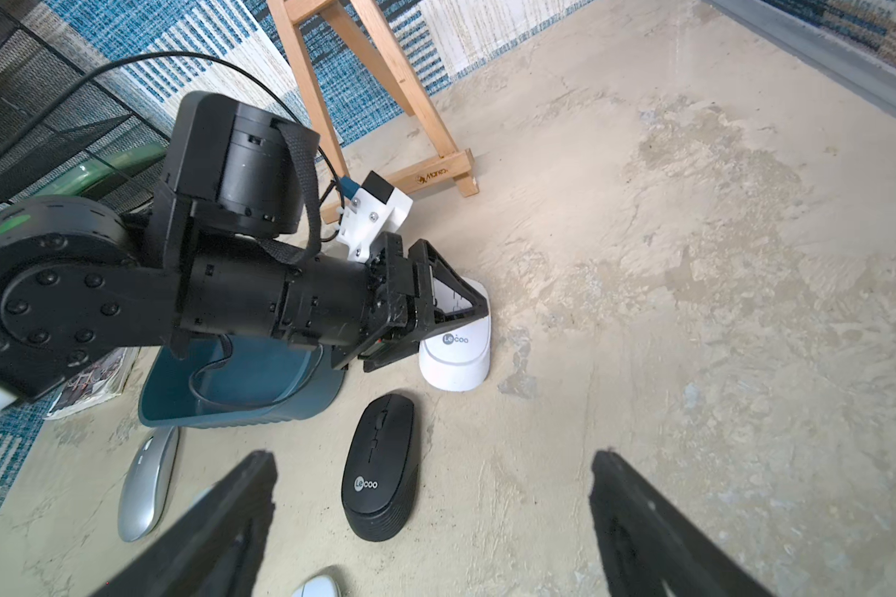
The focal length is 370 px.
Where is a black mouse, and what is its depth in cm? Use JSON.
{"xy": [378, 488], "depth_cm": 27.4}
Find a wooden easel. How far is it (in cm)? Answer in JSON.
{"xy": [451, 164], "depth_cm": 38.7}
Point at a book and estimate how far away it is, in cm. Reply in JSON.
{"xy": [97, 383], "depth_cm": 56.2}
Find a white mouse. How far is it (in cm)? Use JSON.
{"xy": [144, 491], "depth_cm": 39.7}
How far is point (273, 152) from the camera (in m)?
0.205
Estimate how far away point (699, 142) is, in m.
0.332
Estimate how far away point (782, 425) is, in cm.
21.4
